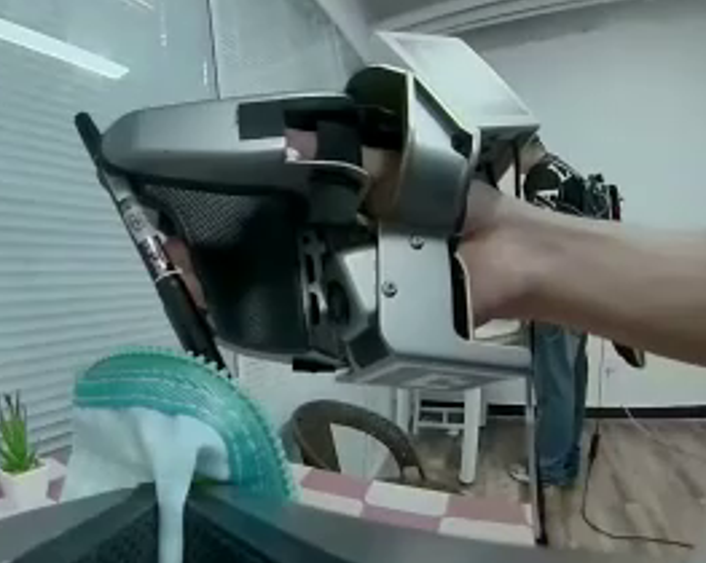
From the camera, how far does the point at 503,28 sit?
286.5cm

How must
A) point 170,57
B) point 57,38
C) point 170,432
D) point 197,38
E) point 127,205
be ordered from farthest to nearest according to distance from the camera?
point 197,38, point 170,57, point 57,38, point 127,205, point 170,432

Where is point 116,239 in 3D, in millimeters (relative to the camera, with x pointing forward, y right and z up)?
(603, -389, 73)

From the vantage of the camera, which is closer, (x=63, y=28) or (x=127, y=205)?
(x=127, y=205)

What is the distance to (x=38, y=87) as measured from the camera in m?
0.453

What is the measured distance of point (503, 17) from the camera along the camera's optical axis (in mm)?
2602

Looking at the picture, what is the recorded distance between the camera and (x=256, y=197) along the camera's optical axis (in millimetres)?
163

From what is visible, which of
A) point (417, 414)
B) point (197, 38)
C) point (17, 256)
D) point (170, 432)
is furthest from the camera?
point (417, 414)

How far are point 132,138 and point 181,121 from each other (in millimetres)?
20

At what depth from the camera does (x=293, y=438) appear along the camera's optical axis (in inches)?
43.90

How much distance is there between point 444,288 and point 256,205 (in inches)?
3.16

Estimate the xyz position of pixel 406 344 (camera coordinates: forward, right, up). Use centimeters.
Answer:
(14.1, 1.8, -2.0)

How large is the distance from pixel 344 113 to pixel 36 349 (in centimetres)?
55.2

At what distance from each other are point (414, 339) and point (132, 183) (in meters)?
0.121

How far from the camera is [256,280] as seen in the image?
0.184m

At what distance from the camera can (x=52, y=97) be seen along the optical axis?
47.7 centimetres

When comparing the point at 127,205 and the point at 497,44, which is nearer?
the point at 127,205

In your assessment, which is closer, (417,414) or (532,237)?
(532,237)

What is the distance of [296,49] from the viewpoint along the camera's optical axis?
1443 mm

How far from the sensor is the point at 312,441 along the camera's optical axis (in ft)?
3.812

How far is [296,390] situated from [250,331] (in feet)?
3.617

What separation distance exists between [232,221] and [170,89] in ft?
2.491

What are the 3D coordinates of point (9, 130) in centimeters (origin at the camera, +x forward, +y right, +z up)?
(40.9, -46.3, 22.9)
